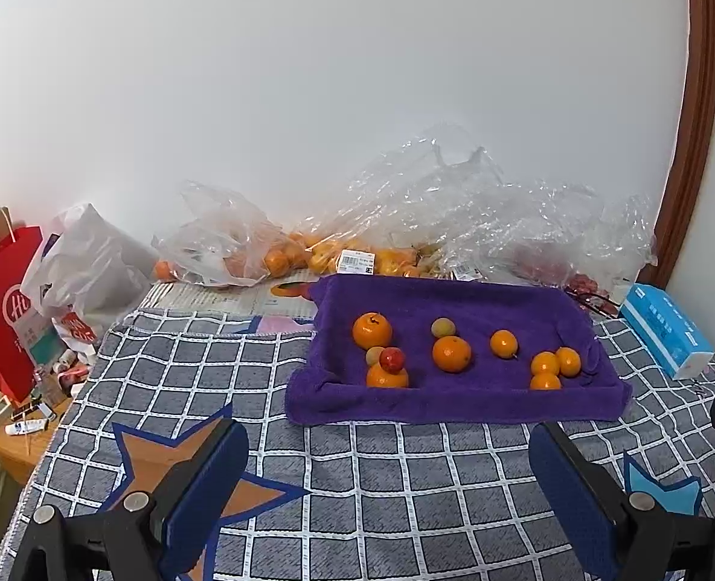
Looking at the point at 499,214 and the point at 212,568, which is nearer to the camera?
the point at 212,568

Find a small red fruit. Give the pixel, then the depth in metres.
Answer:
(392, 359), 0.328 metres

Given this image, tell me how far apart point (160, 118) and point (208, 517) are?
63.2 cm

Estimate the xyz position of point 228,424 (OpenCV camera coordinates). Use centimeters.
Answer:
(-3.8, 3.8, 9.7)

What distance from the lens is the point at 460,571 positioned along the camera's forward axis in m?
0.196

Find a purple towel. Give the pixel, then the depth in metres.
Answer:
[456,403], 0.316 metres

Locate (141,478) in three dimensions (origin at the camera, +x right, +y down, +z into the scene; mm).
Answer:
(-189, 153, 248)

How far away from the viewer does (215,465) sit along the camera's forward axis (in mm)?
83

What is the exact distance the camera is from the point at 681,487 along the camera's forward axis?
224mm

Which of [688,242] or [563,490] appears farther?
[688,242]

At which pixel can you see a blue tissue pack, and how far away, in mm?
[667, 331], 375 mm

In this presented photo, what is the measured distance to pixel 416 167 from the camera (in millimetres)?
494

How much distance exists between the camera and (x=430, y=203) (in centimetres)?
54.0

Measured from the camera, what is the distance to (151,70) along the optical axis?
468 mm

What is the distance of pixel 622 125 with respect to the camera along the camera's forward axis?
50.9 centimetres

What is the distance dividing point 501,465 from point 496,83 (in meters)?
0.541

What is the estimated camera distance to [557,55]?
18.17 inches

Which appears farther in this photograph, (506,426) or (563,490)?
(506,426)

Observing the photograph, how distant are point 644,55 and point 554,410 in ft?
2.202

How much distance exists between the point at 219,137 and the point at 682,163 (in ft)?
2.842
